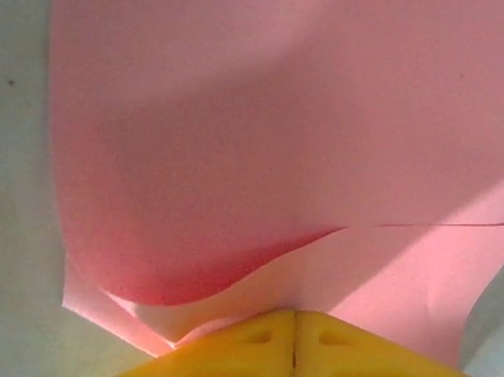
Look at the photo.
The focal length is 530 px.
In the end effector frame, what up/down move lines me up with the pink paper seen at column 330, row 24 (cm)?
Up: 5.6 cm.

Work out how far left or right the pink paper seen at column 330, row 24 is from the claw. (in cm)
Right: 0.4 cm.

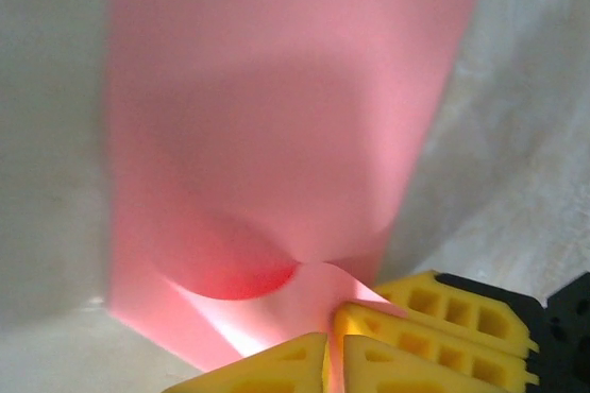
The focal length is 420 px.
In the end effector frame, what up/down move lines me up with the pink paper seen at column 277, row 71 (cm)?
Up: 5.6 cm.

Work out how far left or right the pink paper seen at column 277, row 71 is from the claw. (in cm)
Left: 1.4 cm.

